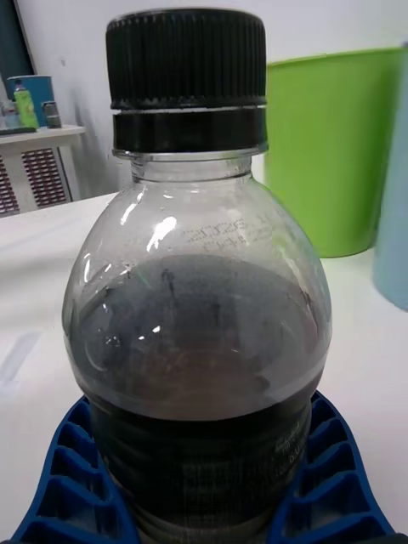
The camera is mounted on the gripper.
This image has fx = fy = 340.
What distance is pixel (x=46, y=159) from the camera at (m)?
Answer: Close to 2.887 metres.
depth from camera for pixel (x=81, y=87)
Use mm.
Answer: 1713 millimetres, roughly.
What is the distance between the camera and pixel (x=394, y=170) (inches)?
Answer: The camera is 11.6 inches from pixel (x=394, y=170).
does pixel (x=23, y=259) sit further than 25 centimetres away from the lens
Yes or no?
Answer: yes
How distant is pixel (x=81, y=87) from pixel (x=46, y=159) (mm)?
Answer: Straight line: 1380 millimetres.
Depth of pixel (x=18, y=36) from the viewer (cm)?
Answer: Around 273.3 centimetres.
